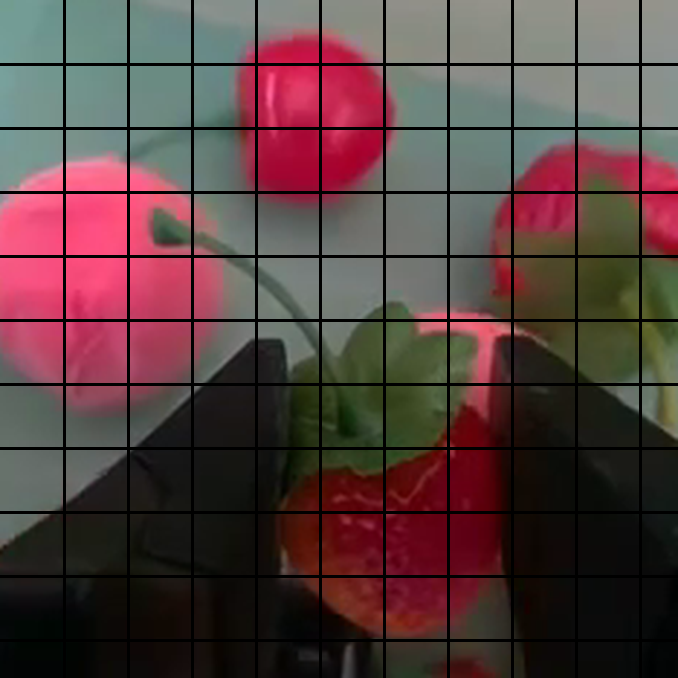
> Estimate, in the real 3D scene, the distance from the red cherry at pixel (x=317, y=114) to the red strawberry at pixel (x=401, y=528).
roughly 0.062 m
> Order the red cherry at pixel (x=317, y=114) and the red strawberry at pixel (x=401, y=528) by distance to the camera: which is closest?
the red strawberry
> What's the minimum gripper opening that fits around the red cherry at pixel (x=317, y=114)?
roughly 0.023 m
